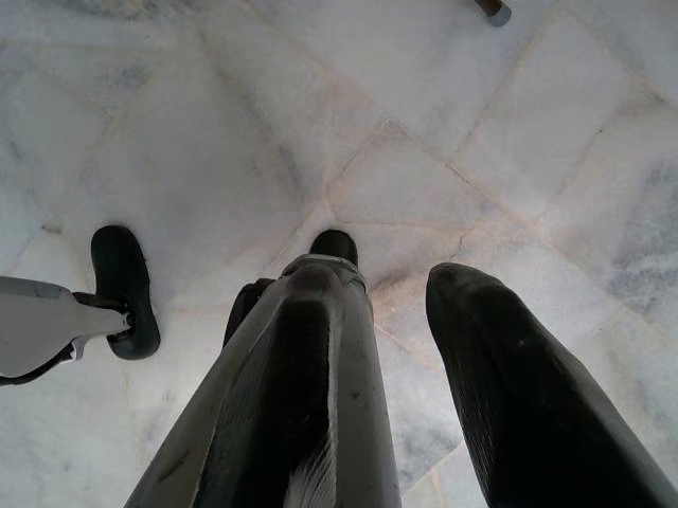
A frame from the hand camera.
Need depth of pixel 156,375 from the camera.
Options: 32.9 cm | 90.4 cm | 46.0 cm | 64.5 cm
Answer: 64.5 cm
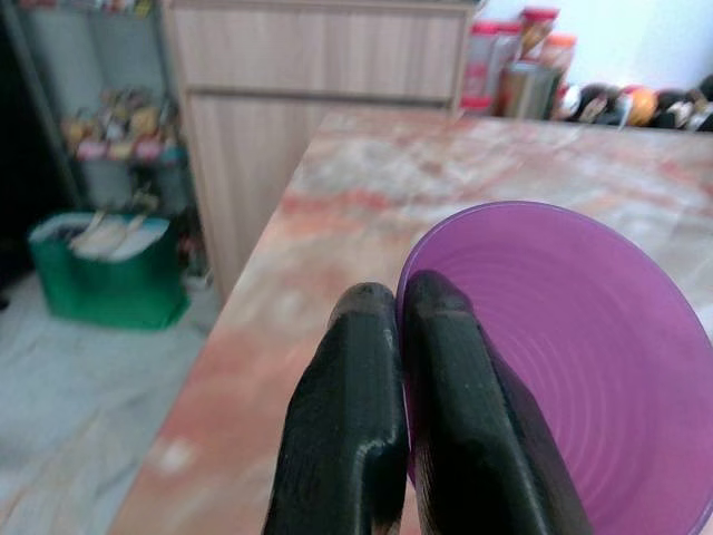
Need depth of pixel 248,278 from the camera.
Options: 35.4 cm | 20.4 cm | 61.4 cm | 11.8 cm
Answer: 35.4 cm
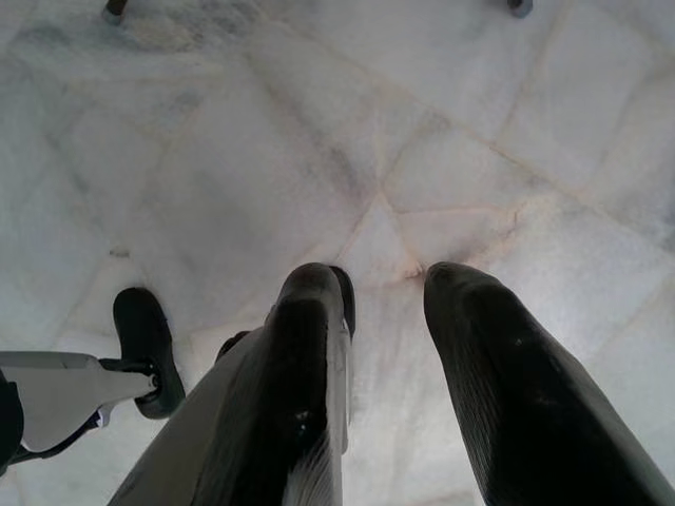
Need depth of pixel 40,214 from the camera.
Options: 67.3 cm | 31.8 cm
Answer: 67.3 cm
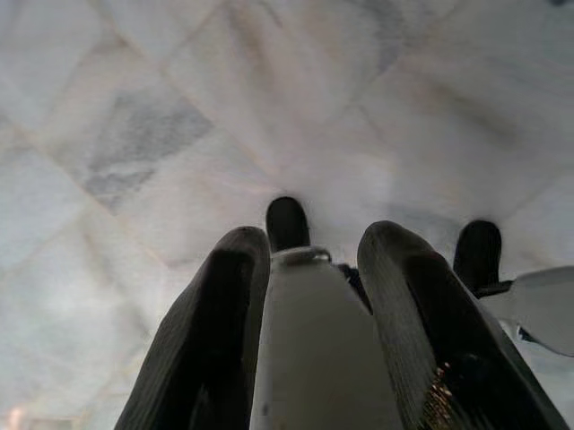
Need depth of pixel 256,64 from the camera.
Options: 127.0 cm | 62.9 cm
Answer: 62.9 cm
